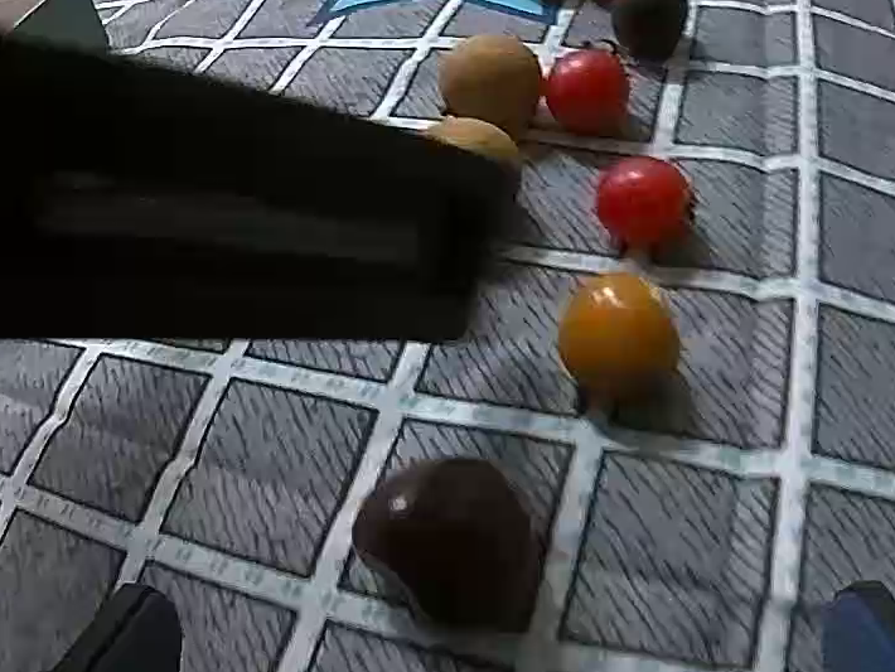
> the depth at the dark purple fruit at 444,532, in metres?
Roughly 0.116 metres.
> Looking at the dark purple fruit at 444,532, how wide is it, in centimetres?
Roughly 2.9 centimetres.
